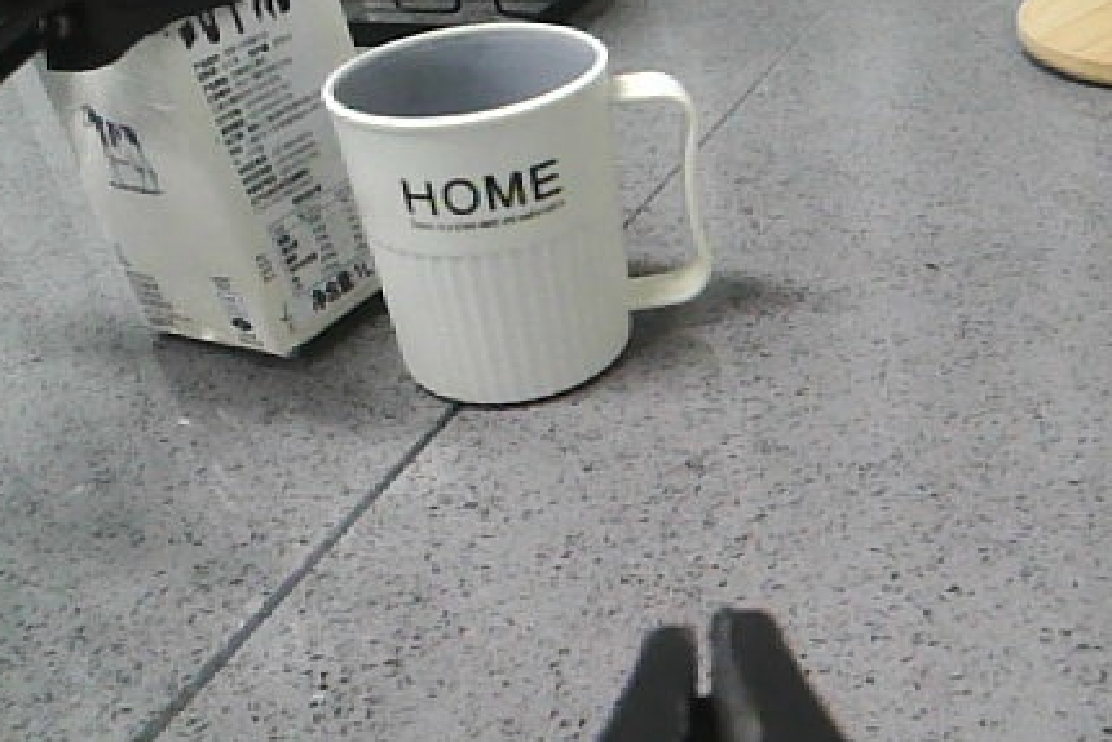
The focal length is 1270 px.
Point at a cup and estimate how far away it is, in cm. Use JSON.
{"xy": [502, 221], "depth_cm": 35.8}
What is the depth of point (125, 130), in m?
0.386
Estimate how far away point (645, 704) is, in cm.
9.6
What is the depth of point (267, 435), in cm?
39.2
